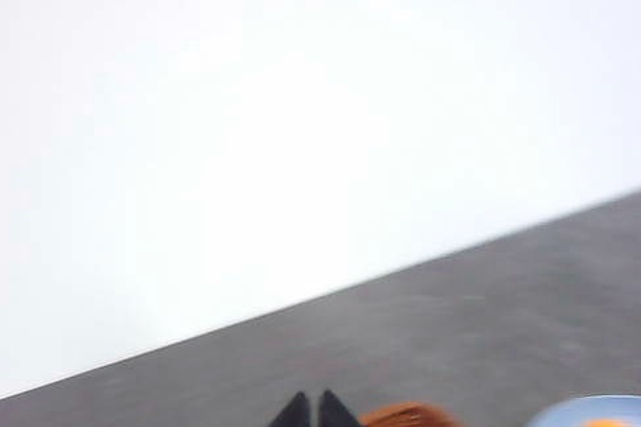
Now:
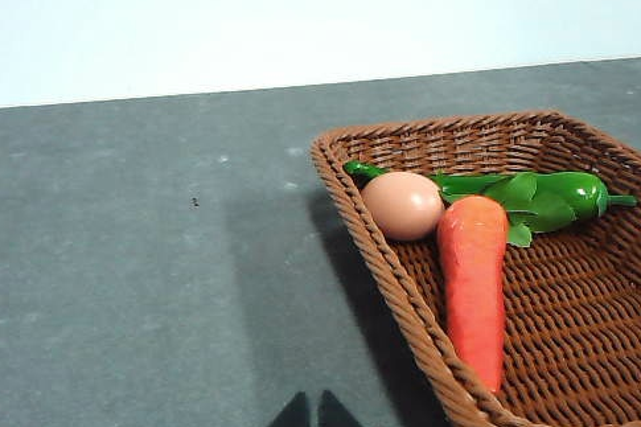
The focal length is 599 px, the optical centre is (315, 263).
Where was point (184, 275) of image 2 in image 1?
out of view
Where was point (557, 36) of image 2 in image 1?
[406, 247]
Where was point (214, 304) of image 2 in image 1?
out of view
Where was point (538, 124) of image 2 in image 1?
[411, 415]
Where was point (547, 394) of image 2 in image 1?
out of view
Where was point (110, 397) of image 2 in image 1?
out of view
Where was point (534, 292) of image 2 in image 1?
out of view
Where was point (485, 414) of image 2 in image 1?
out of view
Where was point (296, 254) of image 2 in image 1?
out of view
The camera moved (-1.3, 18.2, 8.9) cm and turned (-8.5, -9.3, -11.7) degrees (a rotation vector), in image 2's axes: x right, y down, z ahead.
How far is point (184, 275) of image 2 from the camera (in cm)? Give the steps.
In image 1: out of view, so can't triangulate
Depth by eye: about 38.6 cm
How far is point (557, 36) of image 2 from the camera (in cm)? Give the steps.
In image 1: (406, 247)
Lens distortion: small
Without the rotation = (406, 247) rotated by (8.5, 9.3, 11.7) degrees = (521, 185)
Disparity in y = 185 - 36 = 149 px
Pixels from centre = 185 - 263 = -78 px
Depth = (focal length * move down - pixels from centre * move ahead) / disparity = (599 * 18.2 - (-78) * 8.9) / 149 = (10901.8 - (-694.2)) / 149 = 11596 / 149 = 77.8 cm
